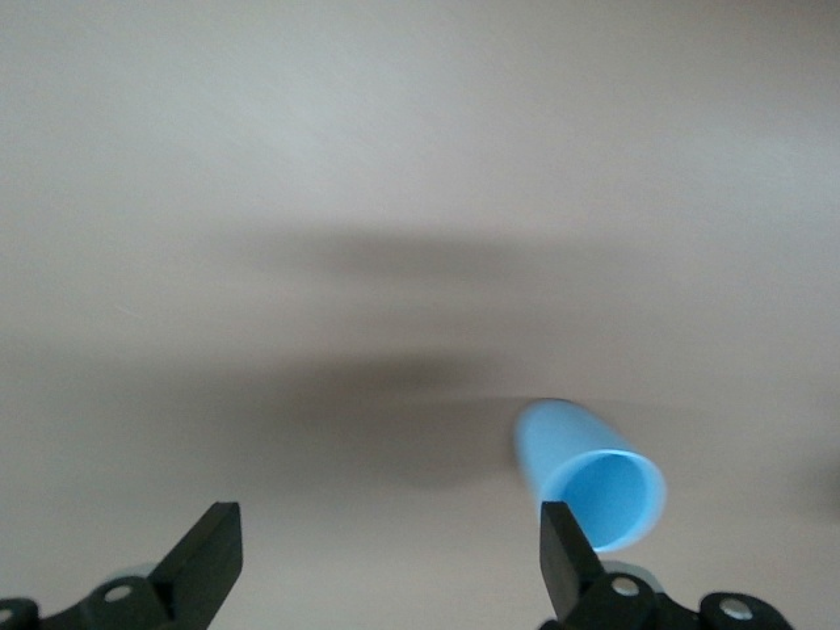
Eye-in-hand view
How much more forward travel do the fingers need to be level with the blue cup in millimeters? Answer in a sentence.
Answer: The forward distance from the fingertips along the gripper's axis to the blue cup is 151 mm.
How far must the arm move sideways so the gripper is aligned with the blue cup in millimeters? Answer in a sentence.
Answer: The TCP must translate sideways to align with the blue cup, by 105 mm to the right.
